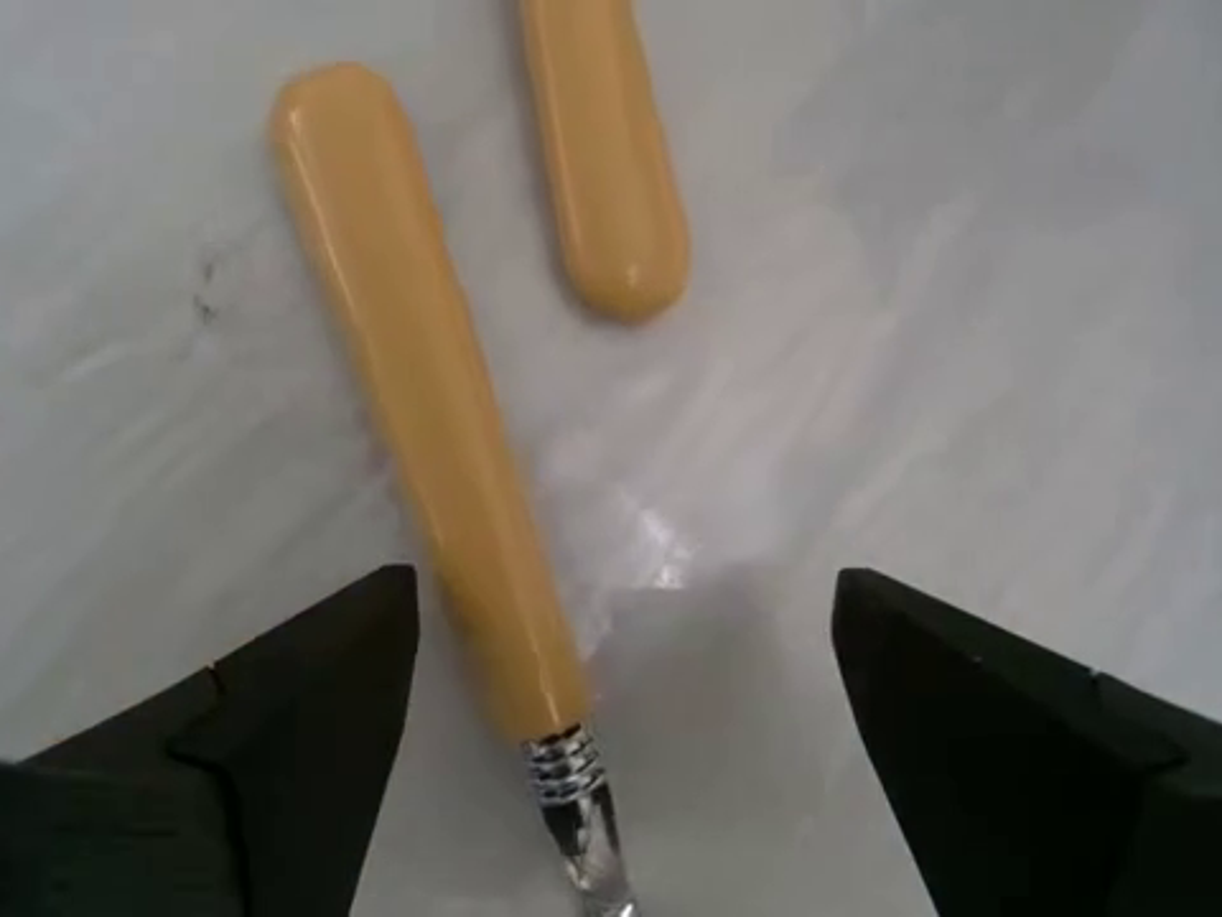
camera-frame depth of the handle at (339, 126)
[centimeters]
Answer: Roughly 11.2 cm.
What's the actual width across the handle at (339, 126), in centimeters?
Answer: Roughly 1.7 cm.
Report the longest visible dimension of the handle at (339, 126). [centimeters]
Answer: Roughly 9.6 cm.
